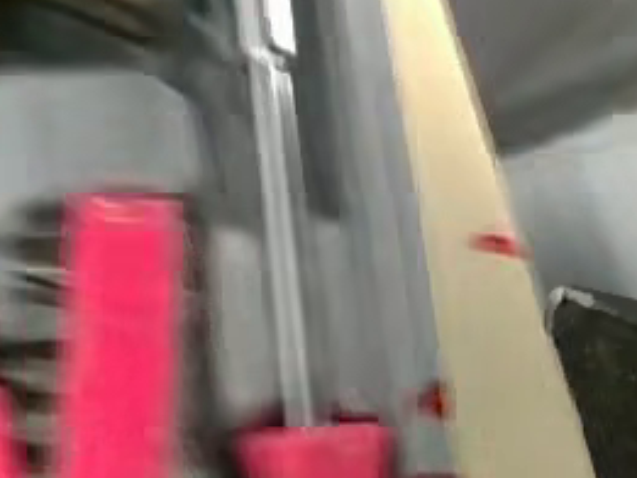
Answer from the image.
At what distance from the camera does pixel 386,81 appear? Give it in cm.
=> 16 centimeters.
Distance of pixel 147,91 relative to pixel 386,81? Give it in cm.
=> 4 centimeters.
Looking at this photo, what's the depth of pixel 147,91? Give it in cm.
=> 15 centimeters.
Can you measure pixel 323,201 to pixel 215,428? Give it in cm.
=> 4 centimeters.
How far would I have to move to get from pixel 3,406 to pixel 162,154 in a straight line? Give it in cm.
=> 4 centimeters.
